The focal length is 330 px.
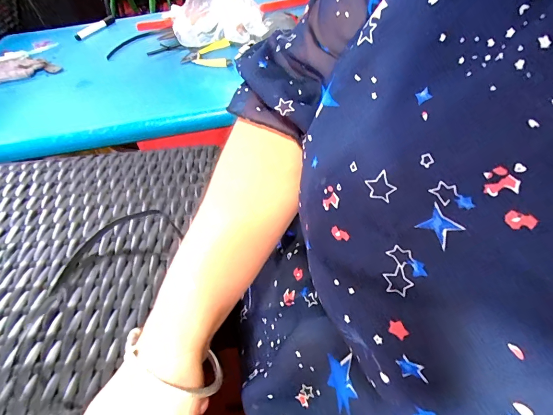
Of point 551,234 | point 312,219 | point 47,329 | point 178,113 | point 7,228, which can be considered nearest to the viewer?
point 551,234

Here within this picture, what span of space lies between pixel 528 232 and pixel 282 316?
209 millimetres

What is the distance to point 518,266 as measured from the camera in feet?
0.454

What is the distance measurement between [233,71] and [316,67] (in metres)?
0.500

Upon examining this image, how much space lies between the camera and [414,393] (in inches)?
5.52

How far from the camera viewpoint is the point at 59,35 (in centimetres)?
95.3

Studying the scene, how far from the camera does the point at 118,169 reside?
472 mm

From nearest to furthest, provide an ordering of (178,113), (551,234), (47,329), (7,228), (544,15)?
(544,15) → (551,234) → (47,329) → (7,228) → (178,113)

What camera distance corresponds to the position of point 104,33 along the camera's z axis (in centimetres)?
93.9

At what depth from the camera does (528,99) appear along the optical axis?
117 mm

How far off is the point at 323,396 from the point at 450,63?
240 millimetres

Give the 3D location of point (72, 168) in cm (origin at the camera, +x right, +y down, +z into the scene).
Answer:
(-29.4, -5.8, 48.2)

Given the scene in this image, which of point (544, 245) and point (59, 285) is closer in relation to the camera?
point (544, 245)

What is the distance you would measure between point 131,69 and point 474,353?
867 mm

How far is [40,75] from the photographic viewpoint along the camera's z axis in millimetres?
805

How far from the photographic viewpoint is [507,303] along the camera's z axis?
0.456ft

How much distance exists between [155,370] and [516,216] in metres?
0.208

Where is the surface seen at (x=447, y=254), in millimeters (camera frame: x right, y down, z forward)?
(82, 22, 157)

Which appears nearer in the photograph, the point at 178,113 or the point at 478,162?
the point at 478,162

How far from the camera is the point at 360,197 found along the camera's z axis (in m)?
0.172

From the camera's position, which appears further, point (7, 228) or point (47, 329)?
point (7, 228)

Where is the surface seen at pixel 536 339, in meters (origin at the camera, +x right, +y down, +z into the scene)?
(0.102, 0.051, 0.129)

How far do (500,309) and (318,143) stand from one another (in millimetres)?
130
